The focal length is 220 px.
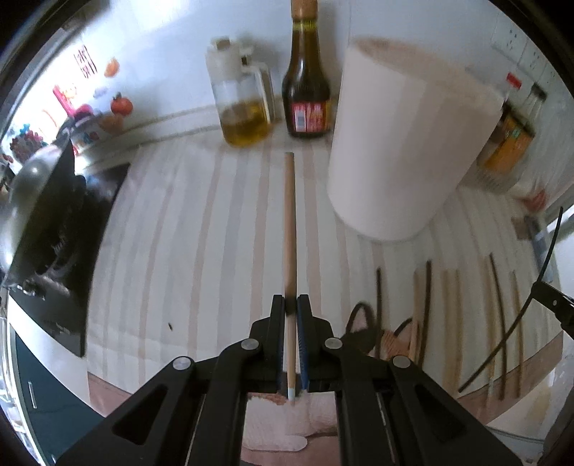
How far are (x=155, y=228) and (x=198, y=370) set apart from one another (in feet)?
0.939

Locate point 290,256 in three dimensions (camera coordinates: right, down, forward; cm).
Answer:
(0.0, 0.7, 12.2)

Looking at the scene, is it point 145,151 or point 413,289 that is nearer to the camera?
point 413,289

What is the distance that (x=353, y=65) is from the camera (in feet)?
0.353

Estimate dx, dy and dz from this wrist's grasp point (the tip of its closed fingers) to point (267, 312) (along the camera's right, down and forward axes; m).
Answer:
(-0.024, 0.041, 0.100)

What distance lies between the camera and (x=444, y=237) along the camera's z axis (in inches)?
9.77

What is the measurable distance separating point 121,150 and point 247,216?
1.327 ft

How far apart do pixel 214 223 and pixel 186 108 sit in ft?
0.836

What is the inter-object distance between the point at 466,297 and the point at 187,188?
43.0cm

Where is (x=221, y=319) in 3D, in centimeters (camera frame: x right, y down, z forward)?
(-7.7, 8.7, 23.0)

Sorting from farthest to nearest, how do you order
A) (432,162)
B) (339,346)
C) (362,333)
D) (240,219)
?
1. (240,219)
2. (362,333)
3. (432,162)
4. (339,346)

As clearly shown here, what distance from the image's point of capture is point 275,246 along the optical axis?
261 mm

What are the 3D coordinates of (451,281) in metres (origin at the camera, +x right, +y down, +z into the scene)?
(0.209, 0.050, 0.224)

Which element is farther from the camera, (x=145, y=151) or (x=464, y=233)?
(x=145, y=151)

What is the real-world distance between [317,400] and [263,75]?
382 millimetres

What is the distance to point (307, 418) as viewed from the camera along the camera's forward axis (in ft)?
0.580

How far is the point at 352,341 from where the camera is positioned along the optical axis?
211 millimetres

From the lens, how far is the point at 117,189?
32.3cm

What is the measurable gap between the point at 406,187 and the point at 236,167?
0.245m

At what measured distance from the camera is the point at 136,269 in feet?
0.852

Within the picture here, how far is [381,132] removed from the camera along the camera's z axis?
130mm

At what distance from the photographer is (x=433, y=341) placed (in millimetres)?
199

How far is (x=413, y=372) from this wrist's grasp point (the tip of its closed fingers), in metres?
0.086

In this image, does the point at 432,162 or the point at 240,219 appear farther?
the point at 240,219

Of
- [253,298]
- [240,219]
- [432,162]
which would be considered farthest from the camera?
[240,219]

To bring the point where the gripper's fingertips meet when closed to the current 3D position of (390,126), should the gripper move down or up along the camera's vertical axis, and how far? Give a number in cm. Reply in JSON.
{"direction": "up", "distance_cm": 11.3}

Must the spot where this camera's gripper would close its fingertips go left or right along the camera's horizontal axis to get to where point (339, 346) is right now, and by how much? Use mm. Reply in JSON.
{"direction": "right", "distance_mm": 18}
